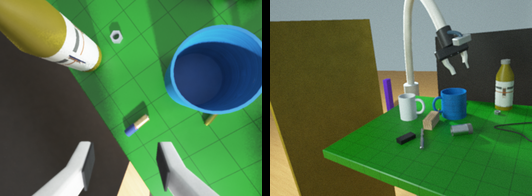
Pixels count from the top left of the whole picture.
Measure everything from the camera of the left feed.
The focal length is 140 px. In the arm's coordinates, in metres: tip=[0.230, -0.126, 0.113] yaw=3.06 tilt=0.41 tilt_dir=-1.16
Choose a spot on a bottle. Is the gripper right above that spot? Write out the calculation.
Bottle: at (31, 24)
Spot straight below the gripper: (140, 121)
Error right in the image ~ -0.087 m
Error up in the image ~ 0.111 m
Image right, in the arm's axes = (cos(yaw), sin(yaw)) = (cos(3.06), sin(3.06)) = (-0.997, 0.082)
Image up, in the arm's axes = (-sin(yaw), cos(yaw)) = (-0.082, -0.997)
Move = error right * image right + error up * image up = -0.087 * (-0.997, 0.082) + 0.111 * (-0.082, -0.997) = (0.078, -0.118) m
New position = tip + move = (0.230, -0.126) + (0.078, -0.118) = (0.308, -0.244) m
Length of the move = sqrt(0.078**2 + (-0.118)**2) = 0.141 m
Lined up (within 0.02 m)? 0.141 >= 0.02, so no
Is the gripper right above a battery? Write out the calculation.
Battery: at (137, 125)
Spot straight below the gripper: (140, 121)
Error right in the image ~ -0.005 m
Error up in the image ~ -0.007 m
Image right, in the arm's axes = (cos(yaw), sin(yaw)) = (cos(3.06), sin(3.06)) = (-0.997, 0.082)
Image up, in the arm's axes = (-sin(yaw), cos(yaw)) = (-0.082, -0.997)
Move = error right * image right + error up * image up = -0.005 * (-0.997, 0.082) + (-0.007) * (-0.082, -0.997) = (0.006, 0.007) m
New position = tip + move = (0.230, -0.126) + (0.006, 0.007) = (0.236, -0.119) m
Length of the move = sqrt(0.006**2 + 0.007**2) = 0.009 m
Lined up (within 0.02 m)? 0.009 < 0.02, so yes
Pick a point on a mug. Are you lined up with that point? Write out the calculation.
Mug: at (220, 70)
Spot straight below the gripper: (140, 121)
Error right in the image ~ 0.127 m
Error up in the image ~ 0.085 m
Image right, in the arm's axes = (cos(yaw), sin(yaw)) = (cos(3.06), sin(3.06)) = (-0.997, 0.082)
Image up, in the arm's axes = (-sin(yaw), cos(yaw)) = (-0.082, -0.997)
Move = error right * image right + error up * image up = 0.127 * (-0.997, 0.082) + 0.085 * (-0.082, -0.997) = (-0.134, -0.074) m
New position = tip + move = (0.230, -0.126) + (-0.134, -0.074) = (0.096, -0.200) m
Length of the move = sqrt((-0.134)**2 + (-0.074)**2) = 0.153 m
Lined up (within 0.02 m)? 0.153 >= 0.02, so no
